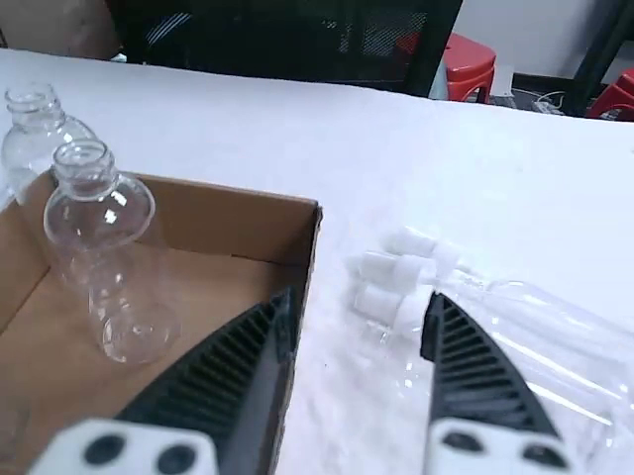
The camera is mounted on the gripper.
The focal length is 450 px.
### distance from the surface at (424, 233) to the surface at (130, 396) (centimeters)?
20.7 centimeters

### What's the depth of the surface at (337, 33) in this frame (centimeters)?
55.1 centimeters

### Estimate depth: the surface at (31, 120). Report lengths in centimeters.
18.4 centimeters

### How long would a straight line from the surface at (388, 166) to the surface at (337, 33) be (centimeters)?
26.9 centimeters

